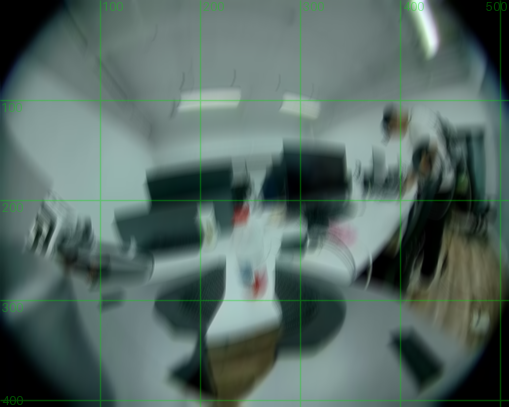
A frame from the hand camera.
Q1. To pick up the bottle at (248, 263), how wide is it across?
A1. 6.0 cm, roughly.

